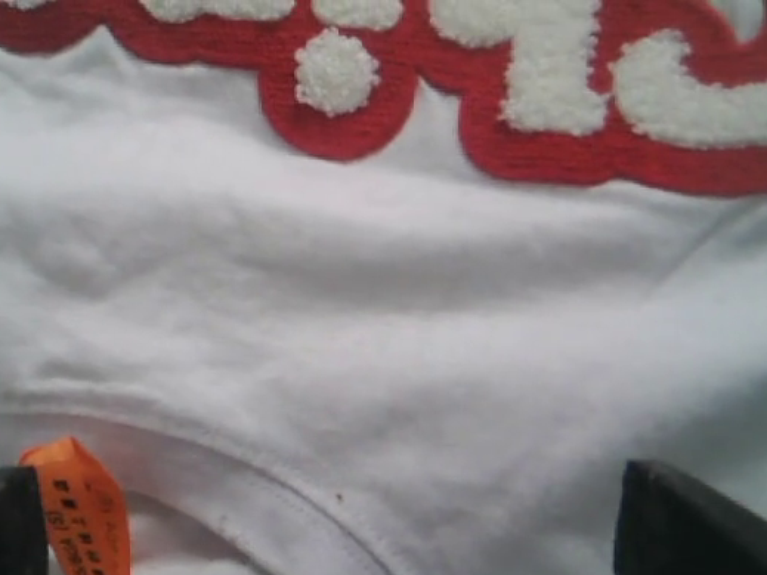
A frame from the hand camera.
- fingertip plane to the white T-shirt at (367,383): 0.05 m
